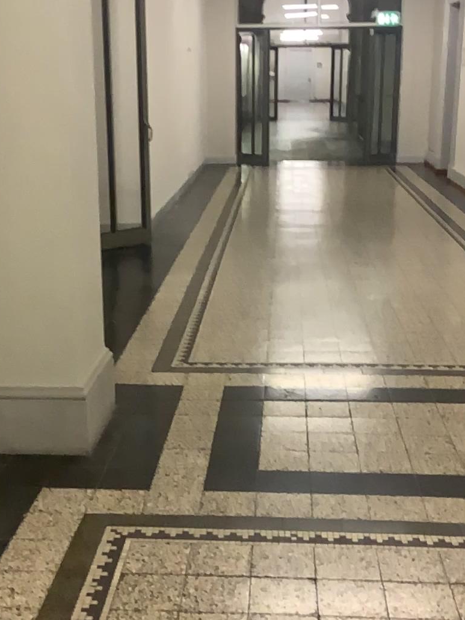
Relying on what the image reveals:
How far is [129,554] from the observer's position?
10.1ft

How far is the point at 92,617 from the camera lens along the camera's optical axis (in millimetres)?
2719

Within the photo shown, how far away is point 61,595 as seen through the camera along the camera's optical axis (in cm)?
283

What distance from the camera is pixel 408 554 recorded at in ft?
10.1

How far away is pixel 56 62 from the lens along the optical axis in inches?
139

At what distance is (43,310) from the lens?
379 cm

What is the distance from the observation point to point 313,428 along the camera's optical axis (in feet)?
13.6

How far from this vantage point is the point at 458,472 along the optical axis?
369 centimetres

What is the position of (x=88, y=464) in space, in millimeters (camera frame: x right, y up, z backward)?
(-572, -611, -3791)

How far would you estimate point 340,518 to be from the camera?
3.33m

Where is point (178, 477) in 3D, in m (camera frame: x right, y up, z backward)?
(-0.21, -0.64, -3.65)
